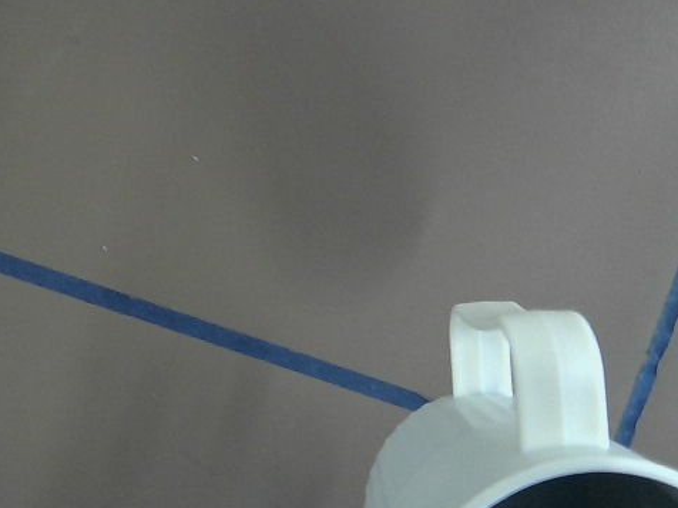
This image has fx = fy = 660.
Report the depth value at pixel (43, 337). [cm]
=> 32 centimetres
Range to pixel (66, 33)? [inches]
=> 12 inches
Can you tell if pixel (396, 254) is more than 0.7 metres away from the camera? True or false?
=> false
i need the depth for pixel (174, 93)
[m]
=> 0.31 metres
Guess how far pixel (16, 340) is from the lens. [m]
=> 0.32 metres
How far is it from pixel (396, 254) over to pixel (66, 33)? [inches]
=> 7 inches
